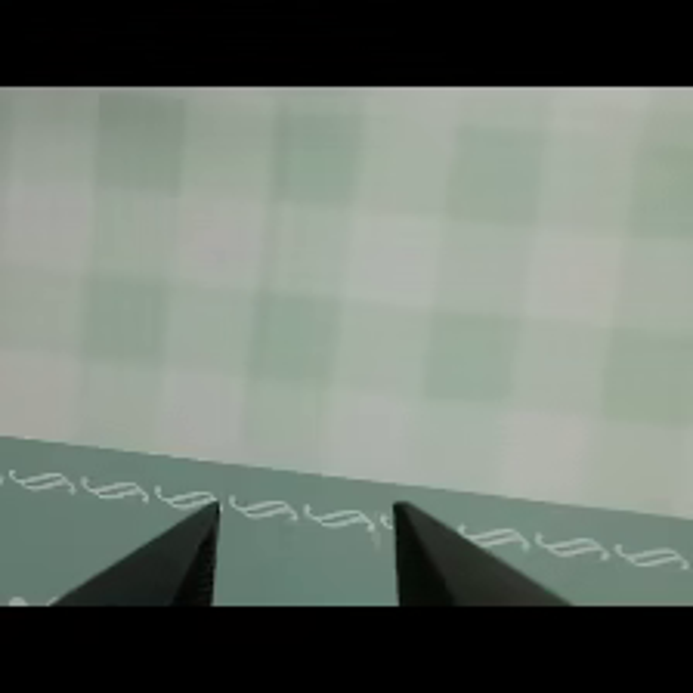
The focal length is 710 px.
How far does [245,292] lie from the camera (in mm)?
334

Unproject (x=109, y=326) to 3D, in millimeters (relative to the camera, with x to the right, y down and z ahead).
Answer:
(-92, -28, 340)

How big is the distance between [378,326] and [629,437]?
126 mm

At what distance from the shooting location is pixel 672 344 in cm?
32.2

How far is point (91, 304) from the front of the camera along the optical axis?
34.0 cm

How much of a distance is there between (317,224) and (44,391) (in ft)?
0.505

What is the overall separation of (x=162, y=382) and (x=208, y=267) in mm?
59

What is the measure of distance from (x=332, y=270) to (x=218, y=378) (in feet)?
0.245

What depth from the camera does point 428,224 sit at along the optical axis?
1.067 feet

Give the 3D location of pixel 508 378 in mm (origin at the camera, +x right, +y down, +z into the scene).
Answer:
(96, -3, 328)

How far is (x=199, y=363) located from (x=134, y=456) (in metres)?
0.056

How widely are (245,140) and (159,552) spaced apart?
227 mm

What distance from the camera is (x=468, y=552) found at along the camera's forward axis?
15.8cm

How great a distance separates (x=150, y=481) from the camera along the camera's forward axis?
344 millimetres

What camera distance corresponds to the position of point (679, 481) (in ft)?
1.066

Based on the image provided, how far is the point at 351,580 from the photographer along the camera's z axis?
0.339 metres

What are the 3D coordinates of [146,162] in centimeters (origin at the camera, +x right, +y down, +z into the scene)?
(-7.2, -10.4, 33.1)

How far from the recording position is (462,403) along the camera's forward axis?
331 millimetres
